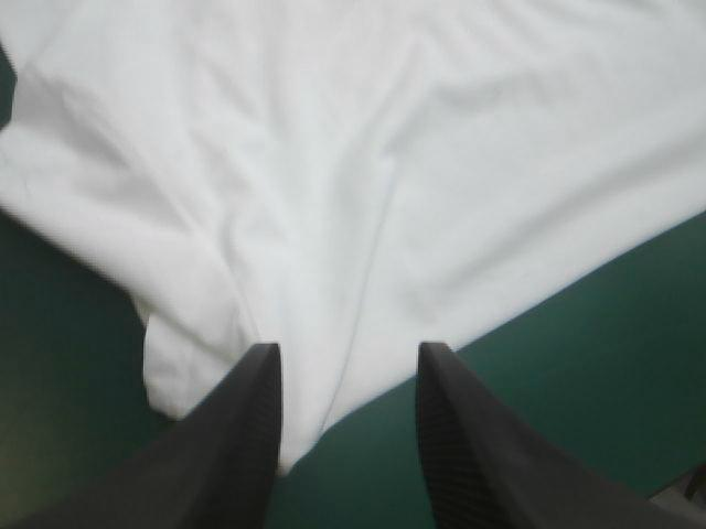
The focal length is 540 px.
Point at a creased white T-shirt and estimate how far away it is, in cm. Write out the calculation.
Position in the image: (346, 182)
Endpoints: (43, 234), (655, 234)
Apparent size = 655 - 43 = 612 px
Real size ≈ 36.2 cm
Distance = focal length × real size / apparent size = 540 × 36.2 / 612 = 31.9 cm
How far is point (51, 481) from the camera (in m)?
0.277
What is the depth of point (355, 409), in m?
0.310
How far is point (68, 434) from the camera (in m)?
0.281
